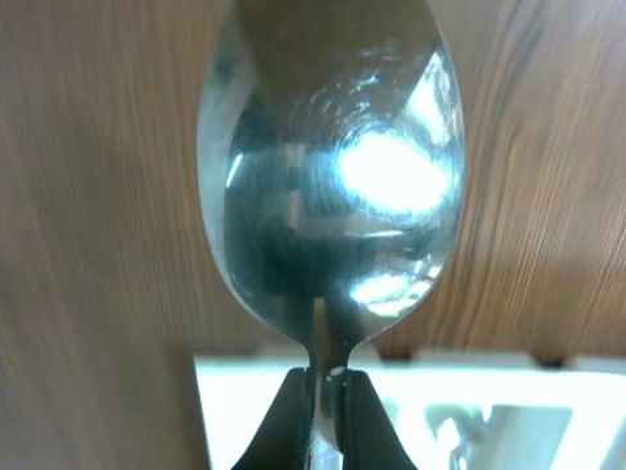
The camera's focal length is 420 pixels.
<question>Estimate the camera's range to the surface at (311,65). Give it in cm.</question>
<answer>6.4 cm</answer>
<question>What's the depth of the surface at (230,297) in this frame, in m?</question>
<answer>0.274 m</answer>
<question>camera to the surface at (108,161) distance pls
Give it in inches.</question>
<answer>9.4 in</answer>
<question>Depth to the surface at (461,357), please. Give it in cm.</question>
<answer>27.7 cm</answer>
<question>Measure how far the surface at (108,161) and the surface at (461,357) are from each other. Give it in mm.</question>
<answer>248 mm</answer>
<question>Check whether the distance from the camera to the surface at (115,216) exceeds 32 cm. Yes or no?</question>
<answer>No</answer>
